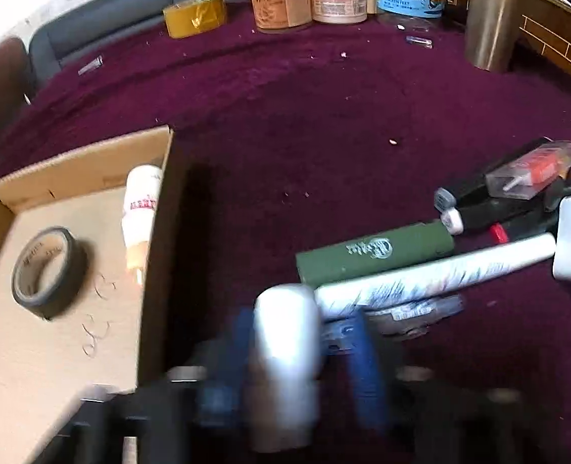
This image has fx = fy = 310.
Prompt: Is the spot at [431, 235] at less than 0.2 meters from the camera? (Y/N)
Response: Y

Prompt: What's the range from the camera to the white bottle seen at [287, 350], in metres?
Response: approx. 0.105 meters

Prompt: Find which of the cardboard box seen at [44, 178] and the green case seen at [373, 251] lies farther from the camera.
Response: the cardboard box

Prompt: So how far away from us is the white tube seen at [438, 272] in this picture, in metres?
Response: approx. 0.127 meters

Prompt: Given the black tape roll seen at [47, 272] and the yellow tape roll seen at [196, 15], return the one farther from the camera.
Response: the yellow tape roll

